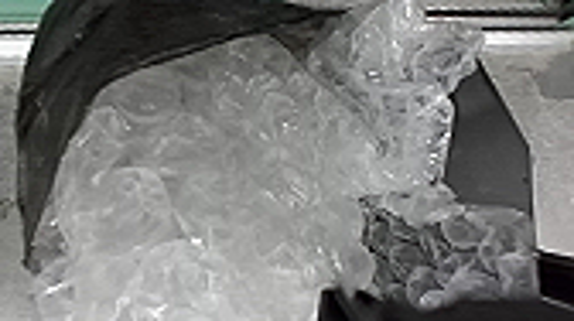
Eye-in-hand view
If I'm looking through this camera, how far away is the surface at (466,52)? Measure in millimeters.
About 183 millimeters.
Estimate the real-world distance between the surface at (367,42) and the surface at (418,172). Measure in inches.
It comes to 3.5 inches.
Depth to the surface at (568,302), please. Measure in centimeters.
Roughly 16.3 centimeters.
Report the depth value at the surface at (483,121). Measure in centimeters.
It's about 51.2 centimeters away.
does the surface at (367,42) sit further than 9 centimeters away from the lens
Yes.
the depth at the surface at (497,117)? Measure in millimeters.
Depth: 516 millimeters.
